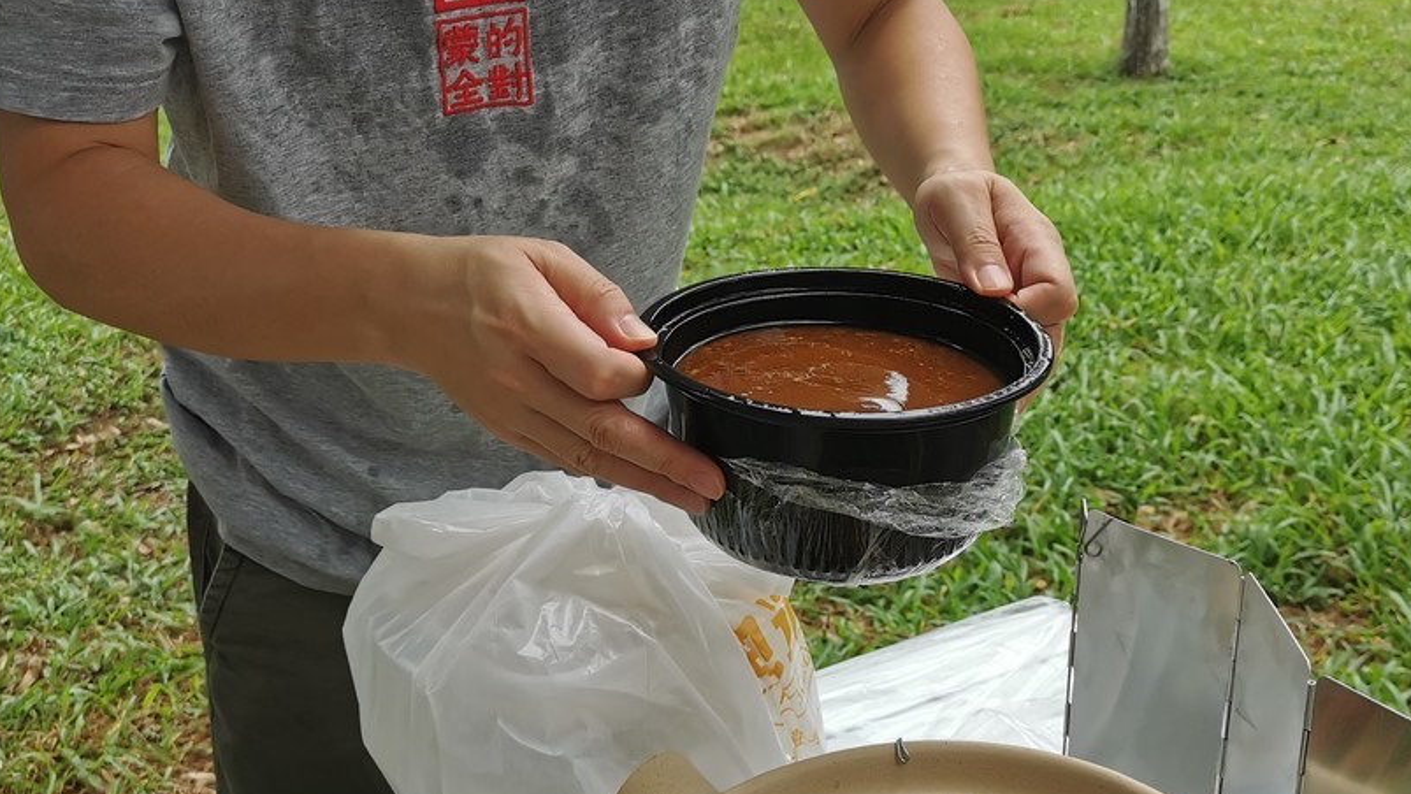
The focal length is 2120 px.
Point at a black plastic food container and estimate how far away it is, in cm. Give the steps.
Position in the image: (846, 431)
Endpoints: (672, 431), (1048, 375)
Size in pixels = √((1048 − 672)² + (431 − 375)²) = 380 px
Physical size ≈ 17.2 cm
Distance from the camera = focal length × physical size / size in pixels = 2120 × 17.2 / 380 = 96.0 cm
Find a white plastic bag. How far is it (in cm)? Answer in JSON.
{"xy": [559, 692], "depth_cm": 107.5}
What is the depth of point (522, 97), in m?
1.187
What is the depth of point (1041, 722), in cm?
134.2
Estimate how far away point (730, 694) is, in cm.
111.4
